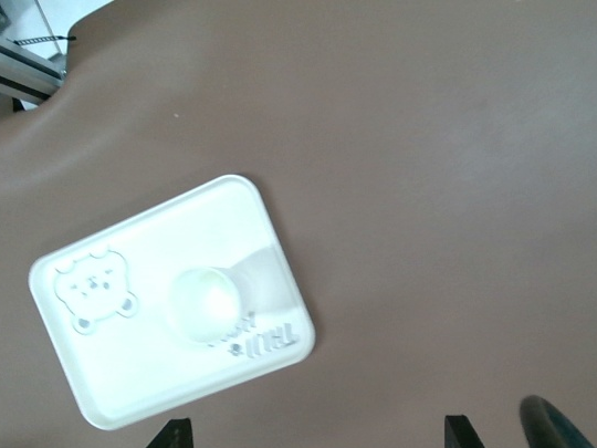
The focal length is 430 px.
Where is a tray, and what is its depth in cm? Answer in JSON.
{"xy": [113, 377], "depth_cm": 51.4}
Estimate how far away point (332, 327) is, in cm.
47.7
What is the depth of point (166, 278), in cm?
49.5
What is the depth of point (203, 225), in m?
0.483
